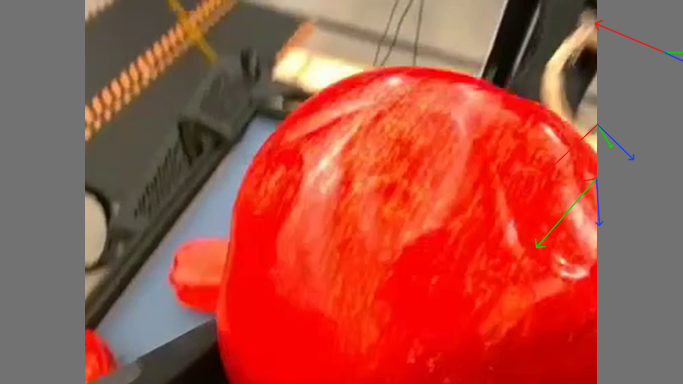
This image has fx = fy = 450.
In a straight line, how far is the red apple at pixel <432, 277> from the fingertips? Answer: Roughly 49 millimetres.
